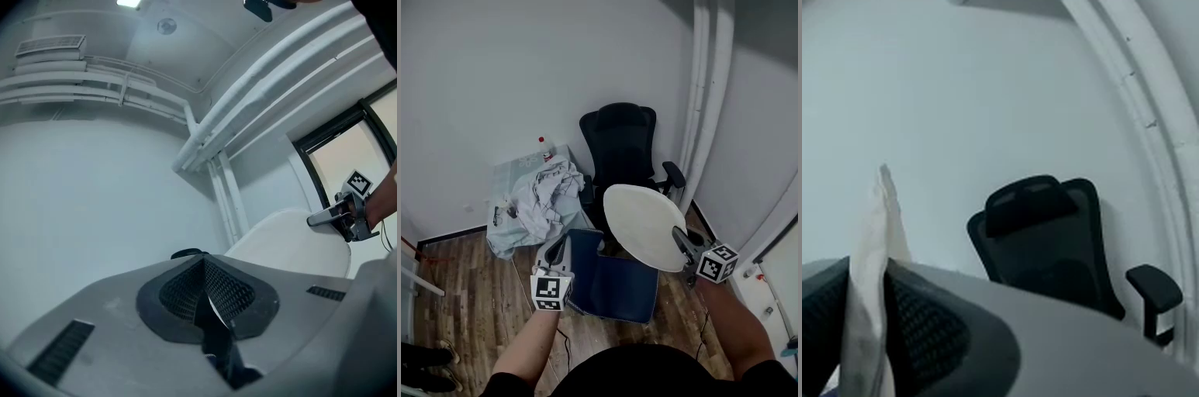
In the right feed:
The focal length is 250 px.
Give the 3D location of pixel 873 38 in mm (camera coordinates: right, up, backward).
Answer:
(-596, 844, -1012)

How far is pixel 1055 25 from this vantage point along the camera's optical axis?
1.050 m

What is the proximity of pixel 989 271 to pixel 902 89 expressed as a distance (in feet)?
2.975

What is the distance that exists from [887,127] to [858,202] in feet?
1.384

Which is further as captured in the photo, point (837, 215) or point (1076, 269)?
point (837, 215)

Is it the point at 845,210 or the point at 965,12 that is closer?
the point at 965,12

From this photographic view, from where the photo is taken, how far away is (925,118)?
1.083 m

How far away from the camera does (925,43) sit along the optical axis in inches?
40.75

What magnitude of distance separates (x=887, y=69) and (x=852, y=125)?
356mm

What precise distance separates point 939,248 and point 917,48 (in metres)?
0.974

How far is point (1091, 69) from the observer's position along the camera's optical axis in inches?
42.55

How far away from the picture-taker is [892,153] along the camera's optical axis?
1098mm

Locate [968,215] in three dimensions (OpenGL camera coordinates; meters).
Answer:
(-0.136, -0.077, -1.143)

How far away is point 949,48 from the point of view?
1.044m

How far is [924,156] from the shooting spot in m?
1.104

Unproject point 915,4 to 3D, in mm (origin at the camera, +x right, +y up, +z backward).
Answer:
(-337, 996, -1001)

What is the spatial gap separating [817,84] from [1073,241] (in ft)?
4.861

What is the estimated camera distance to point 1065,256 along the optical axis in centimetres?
102.0

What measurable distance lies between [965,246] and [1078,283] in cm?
47.7

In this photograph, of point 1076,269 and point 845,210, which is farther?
point 845,210

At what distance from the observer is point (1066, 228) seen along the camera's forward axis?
1.024m
